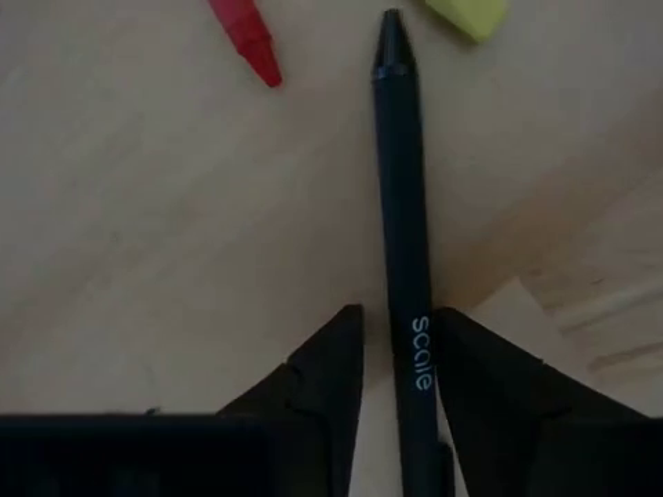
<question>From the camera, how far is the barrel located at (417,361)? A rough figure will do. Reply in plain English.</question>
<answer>From where the picture was taken, the barrel located at (417,361) is about 4 inches away.</answer>
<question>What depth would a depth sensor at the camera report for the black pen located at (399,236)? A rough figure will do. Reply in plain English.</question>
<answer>The black pen located at (399,236) is at a depth of 4 inches.</answer>
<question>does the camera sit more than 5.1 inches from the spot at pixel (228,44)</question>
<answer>Nope</answer>
